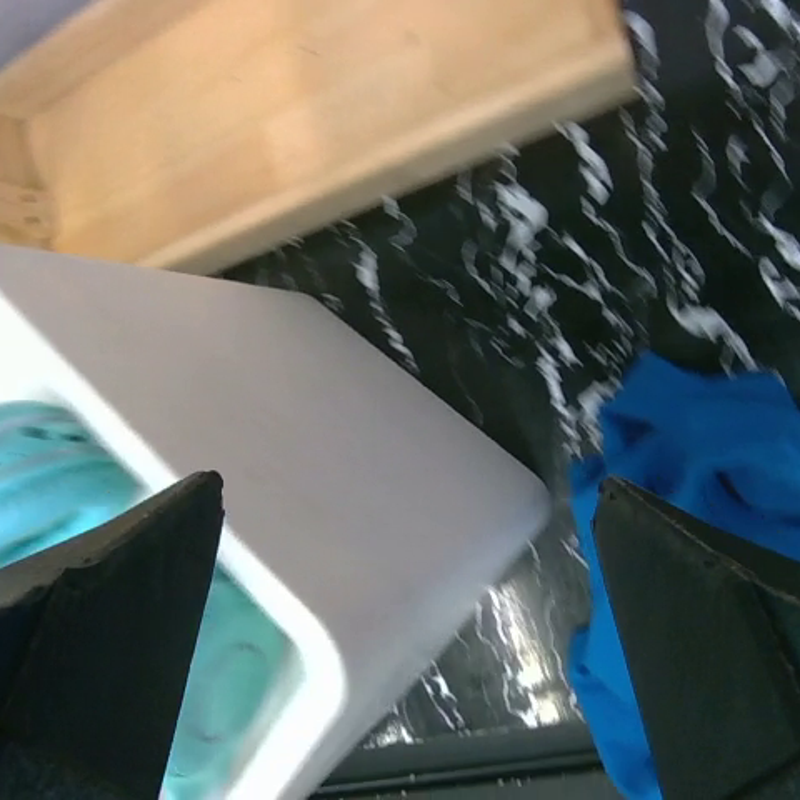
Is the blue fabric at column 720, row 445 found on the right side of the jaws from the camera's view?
Yep.
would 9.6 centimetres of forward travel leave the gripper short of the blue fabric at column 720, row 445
Yep.
